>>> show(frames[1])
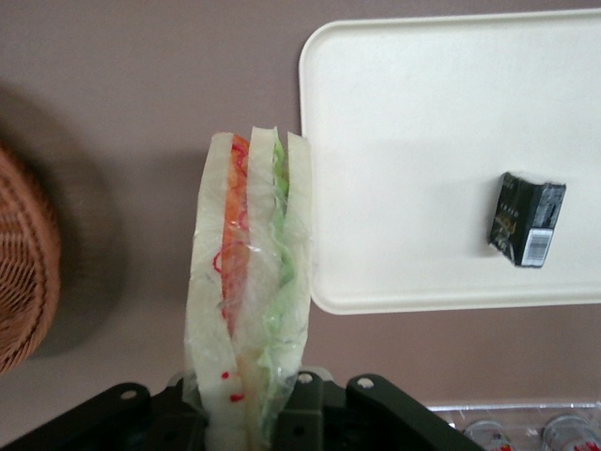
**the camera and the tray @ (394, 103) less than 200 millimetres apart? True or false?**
false

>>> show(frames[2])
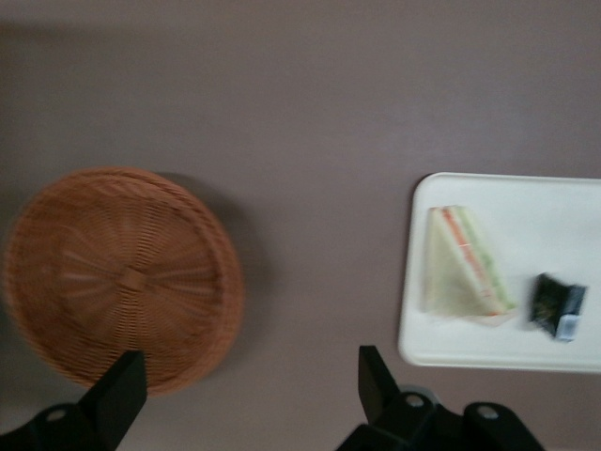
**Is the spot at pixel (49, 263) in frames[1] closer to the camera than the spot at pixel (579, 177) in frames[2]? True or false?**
true

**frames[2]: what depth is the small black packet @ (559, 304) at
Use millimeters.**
452 millimetres

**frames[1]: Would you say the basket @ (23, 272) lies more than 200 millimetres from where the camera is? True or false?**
true

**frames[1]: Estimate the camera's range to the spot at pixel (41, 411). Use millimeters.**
427 millimetres

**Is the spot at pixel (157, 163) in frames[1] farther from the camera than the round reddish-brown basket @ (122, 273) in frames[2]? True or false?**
false

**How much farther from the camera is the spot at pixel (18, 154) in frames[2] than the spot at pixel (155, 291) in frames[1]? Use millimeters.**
88 millimetres

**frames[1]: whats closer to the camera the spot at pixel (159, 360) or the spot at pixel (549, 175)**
the spot at pixel (549, 175)

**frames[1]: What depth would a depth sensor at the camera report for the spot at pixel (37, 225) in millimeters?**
295 millimetres

